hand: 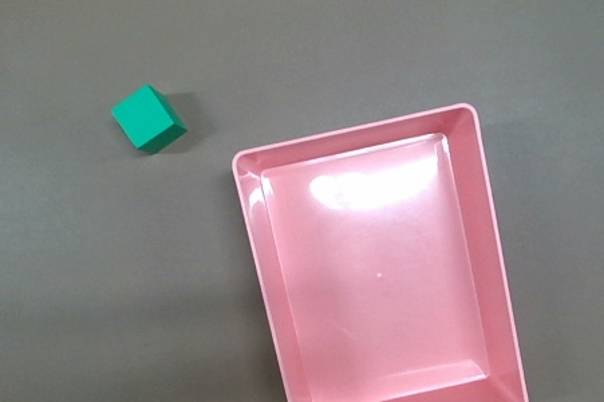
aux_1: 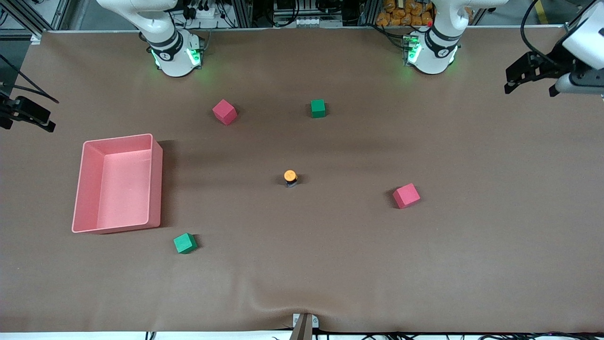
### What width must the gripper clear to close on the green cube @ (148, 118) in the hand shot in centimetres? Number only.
5.7

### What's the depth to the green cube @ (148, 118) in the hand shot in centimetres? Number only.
54.1

